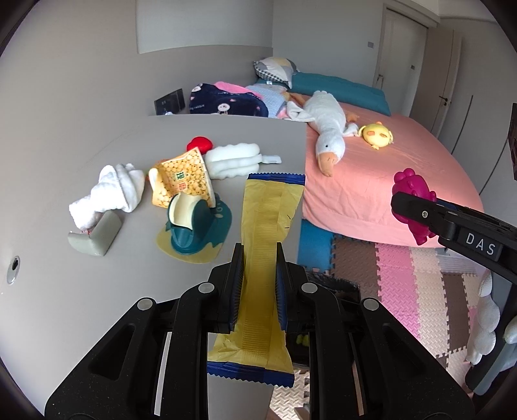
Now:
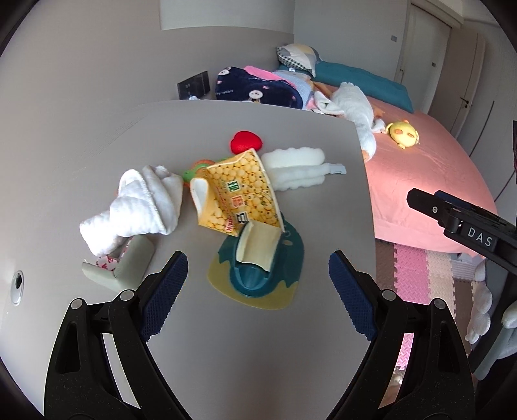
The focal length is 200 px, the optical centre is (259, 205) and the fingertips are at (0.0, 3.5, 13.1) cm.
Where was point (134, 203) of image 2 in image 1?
[107, 186]
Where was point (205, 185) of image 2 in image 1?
[156, 171]
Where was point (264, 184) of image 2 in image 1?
[201, 172]
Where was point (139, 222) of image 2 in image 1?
[110, 200]
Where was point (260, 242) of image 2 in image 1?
[185, 207]
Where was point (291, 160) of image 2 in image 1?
[228, 153]
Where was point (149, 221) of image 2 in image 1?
[116, 199]
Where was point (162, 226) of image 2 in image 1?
[125, 203]
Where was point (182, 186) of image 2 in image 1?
[144, 178]
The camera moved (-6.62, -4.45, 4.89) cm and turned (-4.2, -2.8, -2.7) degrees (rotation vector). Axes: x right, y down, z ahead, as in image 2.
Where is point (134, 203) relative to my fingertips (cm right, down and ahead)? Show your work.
In image 1: (107, 186)
Lens distortion: too large to triangulate
Depth by eye ≈ 14.7 cm
Right of the camera ≈ -10.7 cm
Down from the camera ≈ -0.2 cm
Offset = (right, down, depth) - fingertips = (-10.7, -0.2, 14.7) - (0.0, 3.5, 13.1) = (-10.7, -3.7, 1.6) cm
Would the fingertips close on that exact spot? no
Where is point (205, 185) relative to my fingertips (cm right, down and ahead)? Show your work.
In image 1: (156, 171)
Lens distortion: too large to triangulate
Depth by eye ≈ 17.1 cm
Right of the camera = (x - centre x) * depth / focal length = (205 - 259) * 17.1 / 200 = -4.6 cm
Down from the camera = (y - centre y) * depth / focal length = (185 - 205) * 17.1 / 200 = -1.7 cm
Offset = (right, down, depth) - fingertips = (-4.6, -1.7, 17.1) - (0.0, 3.5, 13.1) = (-4.6, -5.2, 4.0) cm
Would the fingertips close on that exact spot? no
